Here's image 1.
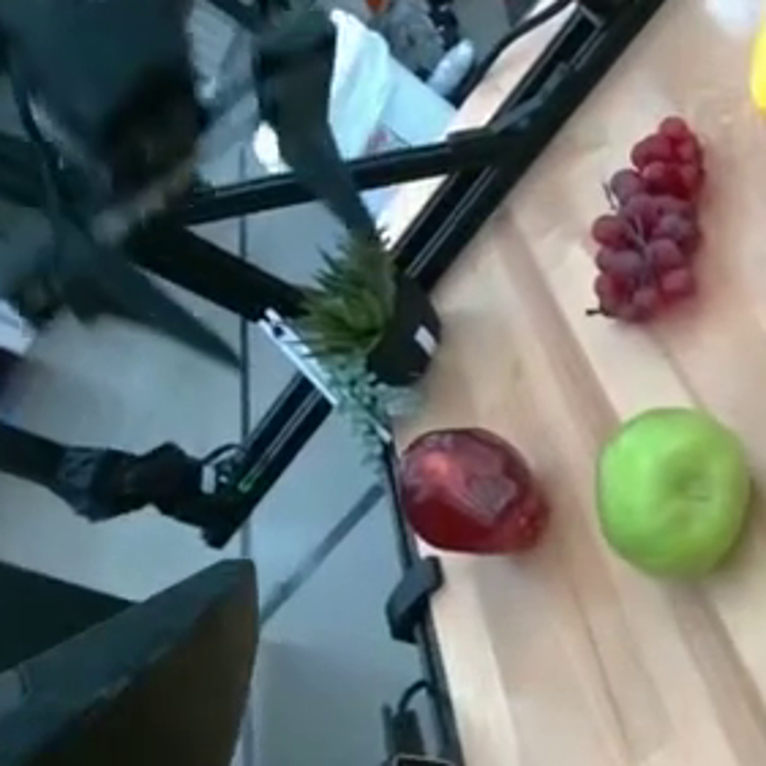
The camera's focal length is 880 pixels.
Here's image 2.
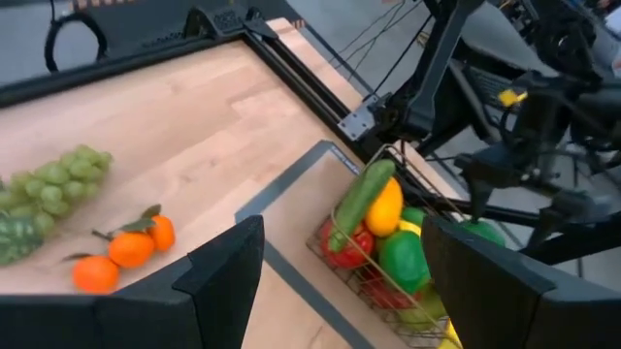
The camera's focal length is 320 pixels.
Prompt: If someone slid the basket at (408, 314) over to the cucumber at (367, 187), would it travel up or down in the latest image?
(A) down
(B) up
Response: (B)

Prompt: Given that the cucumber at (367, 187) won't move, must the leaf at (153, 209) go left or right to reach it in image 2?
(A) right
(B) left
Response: (A)

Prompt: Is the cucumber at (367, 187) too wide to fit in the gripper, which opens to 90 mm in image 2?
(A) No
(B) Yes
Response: (A)

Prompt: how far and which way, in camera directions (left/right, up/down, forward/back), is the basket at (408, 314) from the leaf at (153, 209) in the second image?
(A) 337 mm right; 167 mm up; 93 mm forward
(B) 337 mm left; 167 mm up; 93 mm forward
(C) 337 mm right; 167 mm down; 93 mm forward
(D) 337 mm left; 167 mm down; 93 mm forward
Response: (C)

